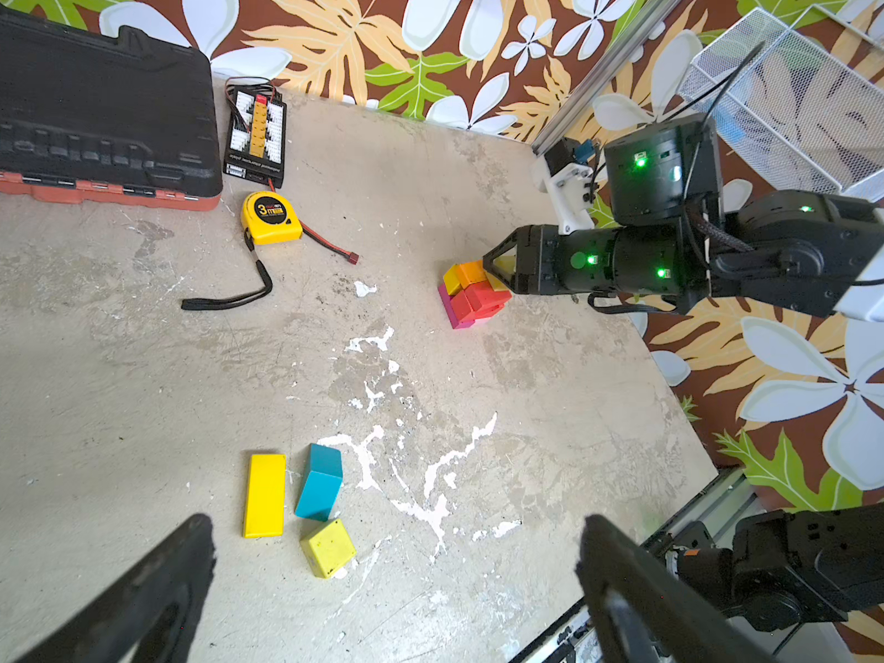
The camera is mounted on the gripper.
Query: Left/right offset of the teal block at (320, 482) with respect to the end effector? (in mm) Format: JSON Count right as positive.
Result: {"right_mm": -61}
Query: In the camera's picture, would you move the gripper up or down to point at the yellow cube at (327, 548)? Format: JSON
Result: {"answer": "down"}
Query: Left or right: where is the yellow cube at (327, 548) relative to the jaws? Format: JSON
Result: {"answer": "left"}
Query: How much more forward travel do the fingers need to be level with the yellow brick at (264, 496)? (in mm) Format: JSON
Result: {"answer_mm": 150}
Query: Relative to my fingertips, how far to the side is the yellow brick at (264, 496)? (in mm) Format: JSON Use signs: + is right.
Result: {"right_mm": -104}
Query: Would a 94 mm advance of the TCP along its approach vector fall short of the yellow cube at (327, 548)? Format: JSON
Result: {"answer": true}
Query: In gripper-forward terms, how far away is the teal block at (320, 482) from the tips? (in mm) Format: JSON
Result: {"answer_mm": 164}
